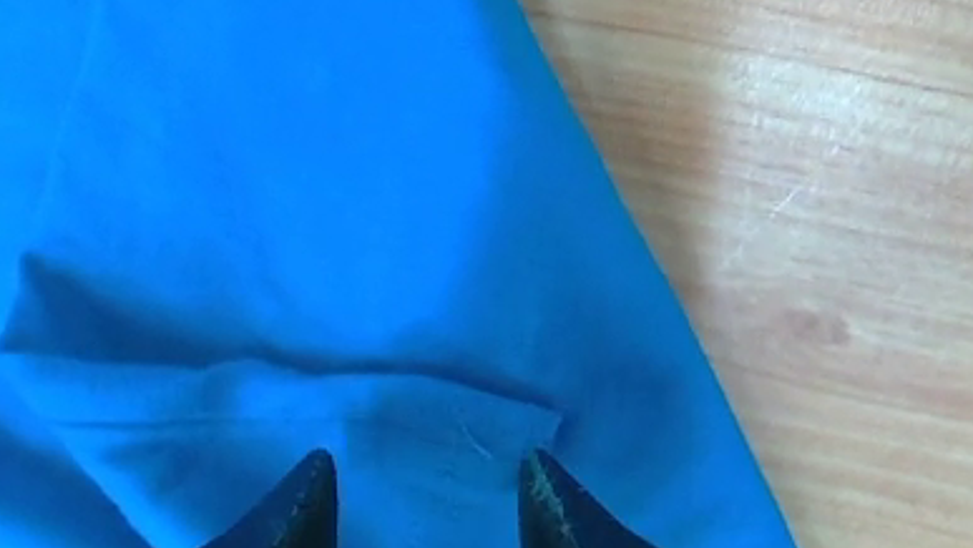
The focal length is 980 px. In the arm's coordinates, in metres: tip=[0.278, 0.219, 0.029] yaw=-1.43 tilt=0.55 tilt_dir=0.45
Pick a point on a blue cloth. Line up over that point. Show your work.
Blue cloth: at (126, 64)
Going straight down, the gripper lands at: (440, 456)
Gap right in the image ~ -0.046 m
Gap up in the image ~ 0.061 m
Image right, in the arm's axes = (cos(yaw), sin(yaw)) = (cos(-1.43), sin(-1.43)) = (0.140, -0.990)
Image up, in the arm's axes = (-sin(yaw), cos(yaw)) = (0.990, 0.140)
Move = gap right * image right + gap up * image up = -0.046 * (0.140, -0.990) + 0.061 * (0.990, 0.140) = (0.054, 0.054) m
Goal = tip + move = (0.278, 0.219) + (0.054, 0.054) = (0.332, 0.273) m
Distance to move = sqrt(0.054**2 + 0.054**2) = 0.076 m
Already lined up (within 0.02 m)? 0.076 >= 0.02, so no
